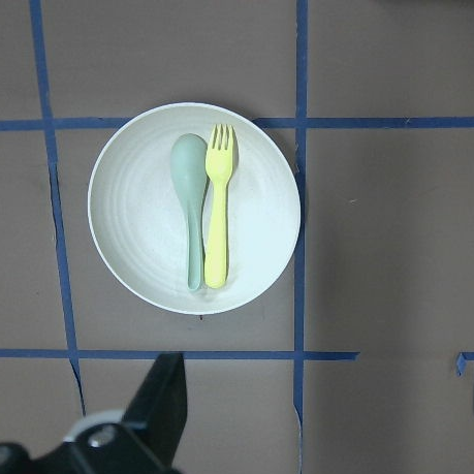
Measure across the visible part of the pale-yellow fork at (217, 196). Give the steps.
Real size ~ 15.5 cm
Opposite edges: (210, 287), (224, 124)
Size in pixels = sqrt((224 - 210)**2 + (287 - 124)**2) = 164 px
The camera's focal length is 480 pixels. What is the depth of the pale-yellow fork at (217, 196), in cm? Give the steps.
Depth = focal length * real size / size in pixels = 480 * 15.5 / 164 = 45.4 cm
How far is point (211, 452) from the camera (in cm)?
53.4
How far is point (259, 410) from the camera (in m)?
0.521
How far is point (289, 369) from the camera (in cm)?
51.0
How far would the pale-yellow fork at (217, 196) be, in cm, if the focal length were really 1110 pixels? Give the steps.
Depth = focal length * real size / size in pixels = 1110 * 15.5 / 164 = 104.9 cm
